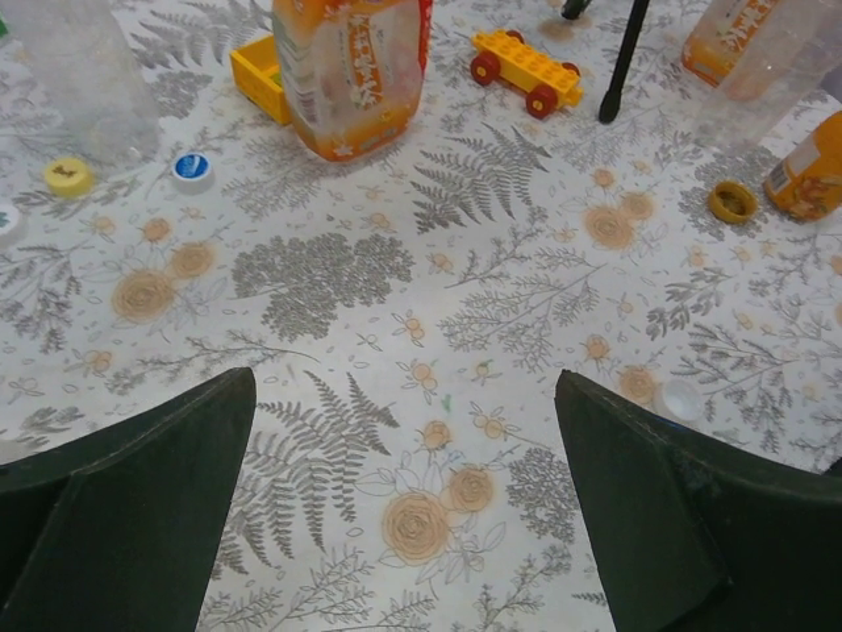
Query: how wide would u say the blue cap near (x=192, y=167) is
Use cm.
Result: 2.8 centimetres
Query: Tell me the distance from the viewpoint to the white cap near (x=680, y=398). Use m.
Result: 0.368 metres
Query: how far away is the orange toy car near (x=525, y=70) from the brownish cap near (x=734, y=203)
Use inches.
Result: 8.9 inches
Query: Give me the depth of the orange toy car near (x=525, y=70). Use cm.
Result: 47.5 centimetres
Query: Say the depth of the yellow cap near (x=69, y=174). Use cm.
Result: 37.8 centimetres
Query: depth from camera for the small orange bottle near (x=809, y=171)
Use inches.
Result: 17.1 inches
